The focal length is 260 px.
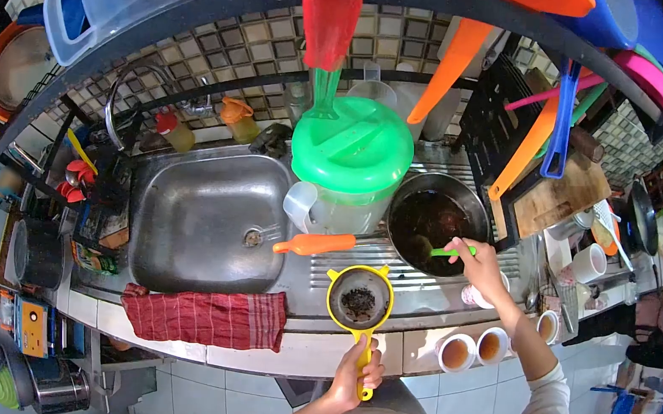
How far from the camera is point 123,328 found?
43.8 cm

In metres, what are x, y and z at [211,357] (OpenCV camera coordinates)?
(-0.249, 0.306, 0.431)

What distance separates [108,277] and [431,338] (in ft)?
2.792

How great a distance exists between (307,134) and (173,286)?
2.124 feet

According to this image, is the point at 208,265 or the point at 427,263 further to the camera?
the point at 208,265

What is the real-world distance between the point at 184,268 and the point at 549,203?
0.889 metres

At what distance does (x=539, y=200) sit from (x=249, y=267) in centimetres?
67.3

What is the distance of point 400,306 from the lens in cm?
49.2

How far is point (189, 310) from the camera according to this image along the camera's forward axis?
0.466m

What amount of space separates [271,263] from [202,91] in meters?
0.474

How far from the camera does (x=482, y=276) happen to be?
325mm

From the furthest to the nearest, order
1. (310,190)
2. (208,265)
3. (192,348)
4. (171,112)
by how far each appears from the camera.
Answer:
1. (208,265)
2. (171,112)
3. (192,348)
4. (310,190)

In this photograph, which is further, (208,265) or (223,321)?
(208,265)

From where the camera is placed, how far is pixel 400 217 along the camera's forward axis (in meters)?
0.498

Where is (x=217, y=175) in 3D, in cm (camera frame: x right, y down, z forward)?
(-34.5, -10.0, 73.4)

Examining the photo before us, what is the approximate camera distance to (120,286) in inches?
19.40

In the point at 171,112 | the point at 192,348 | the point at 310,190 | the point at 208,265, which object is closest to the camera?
the point at 310,190

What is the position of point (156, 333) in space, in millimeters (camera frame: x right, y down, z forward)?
(-402, 283, 446)

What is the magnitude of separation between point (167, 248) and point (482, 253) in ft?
2.651

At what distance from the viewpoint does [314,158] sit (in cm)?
30.5

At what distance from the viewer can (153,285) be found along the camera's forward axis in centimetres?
63.7

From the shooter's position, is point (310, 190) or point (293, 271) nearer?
point (310, 190)

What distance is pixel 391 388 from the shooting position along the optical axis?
551 millimetres
